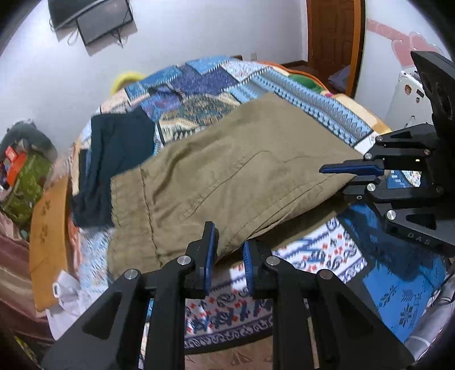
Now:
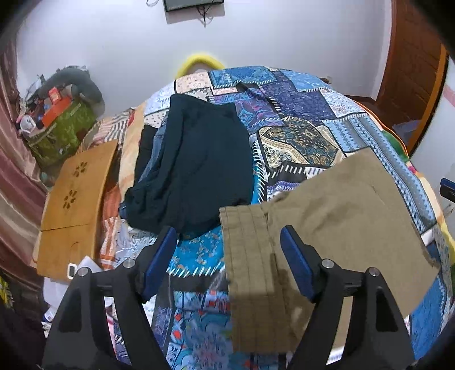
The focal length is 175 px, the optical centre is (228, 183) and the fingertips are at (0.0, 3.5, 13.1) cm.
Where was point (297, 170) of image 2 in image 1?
[188, 134]
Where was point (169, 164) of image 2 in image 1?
[95, 170]
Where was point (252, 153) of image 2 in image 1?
[153, 138]
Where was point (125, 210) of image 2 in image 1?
[73, 216]
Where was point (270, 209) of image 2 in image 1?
[146, 165]
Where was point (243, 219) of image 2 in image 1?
[127, 180]
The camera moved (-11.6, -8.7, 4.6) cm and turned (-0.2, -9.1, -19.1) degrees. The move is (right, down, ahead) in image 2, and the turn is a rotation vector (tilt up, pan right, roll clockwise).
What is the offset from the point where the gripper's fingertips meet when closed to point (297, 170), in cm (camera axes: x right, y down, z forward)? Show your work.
Match in image 1: (188, 134)
Lens distortion: too large to triangulate
Depth by eye ≈ 29.6 cm
Right of the camera ≈ 12.5 cm
Down from the camera ≈ -2.4 cm
From the fingertips = (right, down, depth) - fingertips = (12.5, -2.4, 29.6) - (0.0, 3.5, 13.1) = (12.5, -5.9, 16.5) cm
Between the fingers? no
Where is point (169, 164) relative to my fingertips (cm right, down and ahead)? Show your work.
Match in image 1: (95, 170)
Lens distortion: too large to triangulate
Depth by eye ≈ 31.7 cm
Right of the camera ≈ -11.0 cm
Down from the camera ≈ -3.5 cm
From the fingertips = (right, down, depth) - fingertips = (-11.0, -3.5, 31.7) - (0.0, 3.5, 13.1) = (-11.0, -7.0, 18.6) cm
Between the fingers? no
